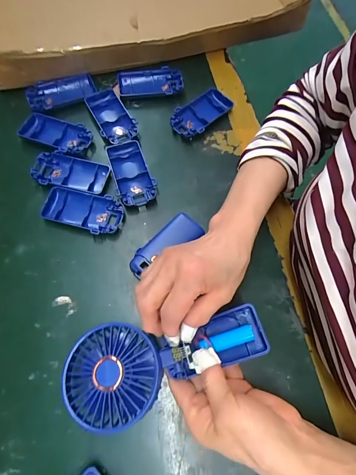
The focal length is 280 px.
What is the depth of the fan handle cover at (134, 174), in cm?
36.5
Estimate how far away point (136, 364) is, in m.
0.239
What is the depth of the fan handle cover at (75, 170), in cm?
36.4
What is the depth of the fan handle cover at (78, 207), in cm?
34.5
